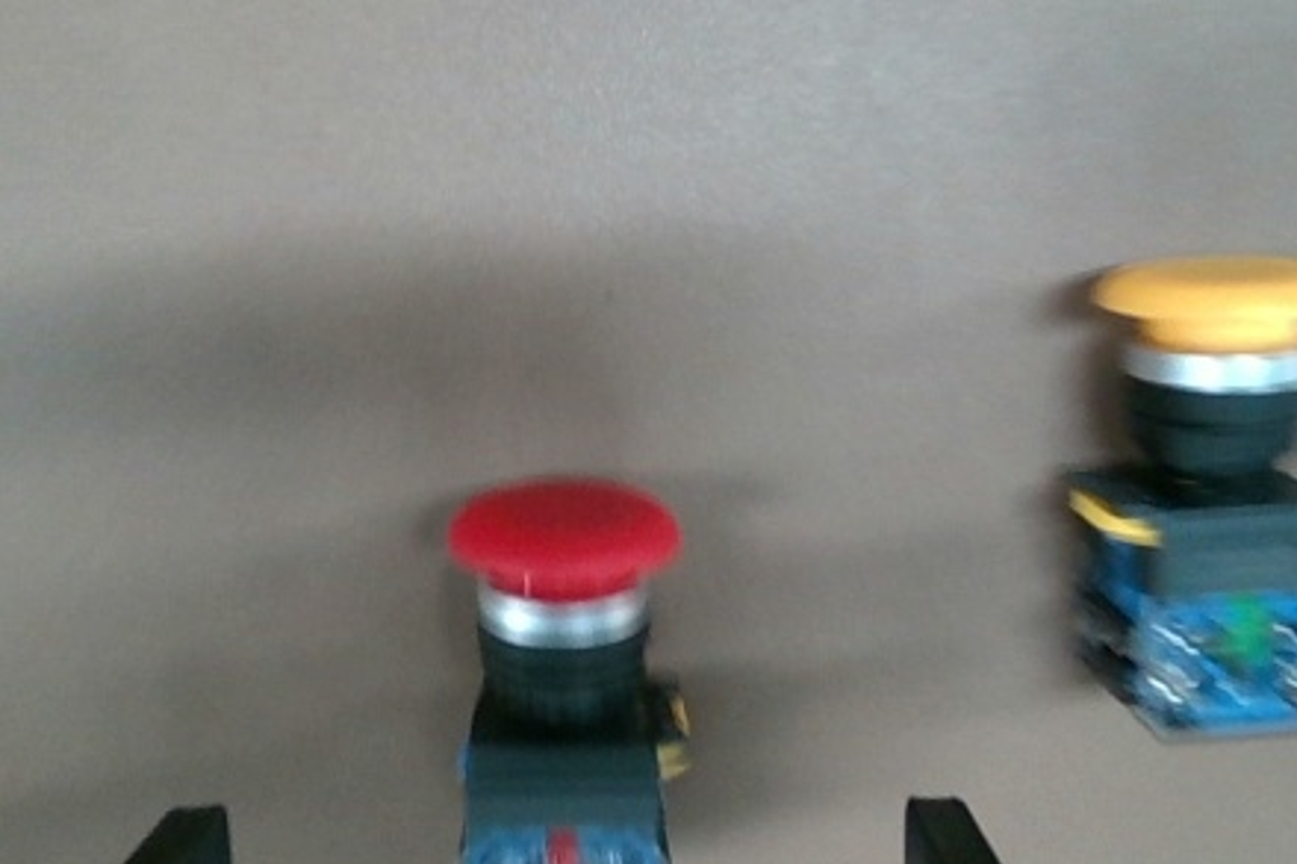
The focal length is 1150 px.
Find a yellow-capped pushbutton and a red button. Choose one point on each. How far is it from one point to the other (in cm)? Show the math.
Yellow-capped pushbutton: at (1215, 305), depth: about 17.7 cm
Red button: at (555, 541), depth: about 18.1 cm
Offset across the image: about 10.9 cm
Depth offset = 18.1 - 17.7 = 0.4 cm
Total distance = sqrt(offset across the image^2 + depth offset^2) = sqrt(10.9^2 + 0.4^2) = 10.9 cm
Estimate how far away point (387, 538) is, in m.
0.205
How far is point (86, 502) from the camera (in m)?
0.201
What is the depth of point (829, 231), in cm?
19.8
